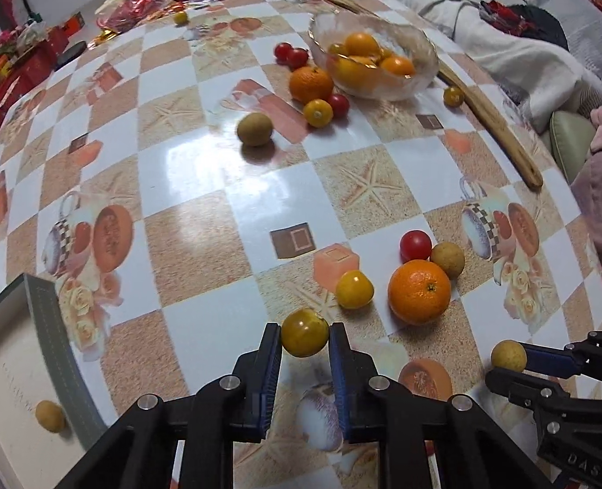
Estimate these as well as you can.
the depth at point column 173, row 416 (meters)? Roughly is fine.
Maybe 0.06 meters.
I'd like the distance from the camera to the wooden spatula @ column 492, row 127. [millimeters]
Somewhere near 218 millimeters.
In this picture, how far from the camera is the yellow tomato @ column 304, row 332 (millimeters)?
Its depth is about 108 millimeters.
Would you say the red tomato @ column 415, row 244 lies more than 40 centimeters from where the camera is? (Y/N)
N
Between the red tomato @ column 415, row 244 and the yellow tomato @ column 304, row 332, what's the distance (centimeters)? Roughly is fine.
I get 9 centimeters.
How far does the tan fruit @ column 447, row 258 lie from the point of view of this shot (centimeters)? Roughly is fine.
It's roughly 15 centimeters from the lens.
